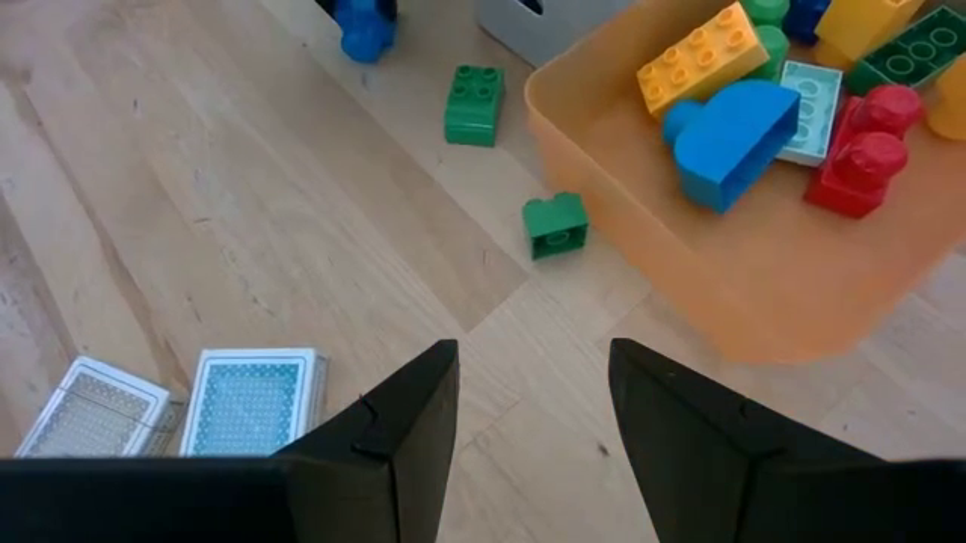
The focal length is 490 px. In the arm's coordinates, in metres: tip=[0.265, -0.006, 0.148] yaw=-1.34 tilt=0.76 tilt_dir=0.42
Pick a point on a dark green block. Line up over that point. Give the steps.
Dark green block: pixel (474, 100)
Where the gripper would land: (558, 423)
Error right in the image ≈ -0.041 m
Error up in the image ≈ 0.192 m
Image right, in the arm's axes = (cos(yaw), sin(yaw)) = (cos(-1.34), sin(-1.34)) = (0.229, -0.973)
Image up, in the arm's axes = (-sin(yaw), cos(yaw)) = (0.973, 0.229)
Move = error right × image right + error up × image up = -0.041 × (0.229, -0.973) + 0.192 × (0.973, 0.229) = (0.177, 0.084) m
Goal = tip + move = (0.265, -0.006) + (0.177, 0.084) = (0.442, 0.078) m
Distance to move = √(0.177² + 0.084²) = 0.196 m
Lined up before moving (within 0.02 m)? 0.196 ≥ 0.02, so no
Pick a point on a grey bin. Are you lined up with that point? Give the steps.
Grey bin: pixel (538, 35)
Where the gripper would land: (558, 423)
Error right in the image ≈ 0.001 m
Error up in the image ≈ 0.223 m
Image right, in the arm's axes = (cos(yaw), sin(yaw)) = (cos(-1.34), sin(-1.34)) = (0.229, -0.973)
Image up, in the arm's axes = (-sin(yaw), cos(yaw)) = (0.973, 0.229)
Move = error right × image right + error up × image up = 0.001 × (0.229, -0.973) + 0.223 × (0.973, 0.229) = (0.217, 0.050) m
Goal = tip + move = (0.265, -0.006) + (0.217, 0.050) = (0.482, 0.044) m
Distance to move = √(0.217² + 0.050²) = 0.223 m
Lined up (within 0.02 m)? 0.223 ≥ 0.02, so no
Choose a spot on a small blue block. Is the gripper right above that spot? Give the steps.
Small blue block: pixel (367, 27)
Where the gripper would land: (558, 423)
Error right in the image ≈ -0.114 m
Error up in the image ≈ 0.256 m
Image right, in the arm's axes = (cos(yaw), sin(yaw)) = (cos(-1.34), sin(-1.34)) = (0.229, -0.973)
Image up, in the arm's axes = (-sin(yaw), cos(yaw)) = (0.973, 0.229)
Move = error right × image right + error up × image up = -0.114 × (0.229, -0.973) + 0.256 × (0.973, 0.229) = (0.223, 0.170) m
Goal = tip + move = (0.265, -0.006) + (0.223, 0.170) = (0.488, 0.164) m
Distance to move = √(0.223² + 0.170²) = 0.280 m
Lined up (within 0.02 m)? 0.280 ≥ 0.02, so no
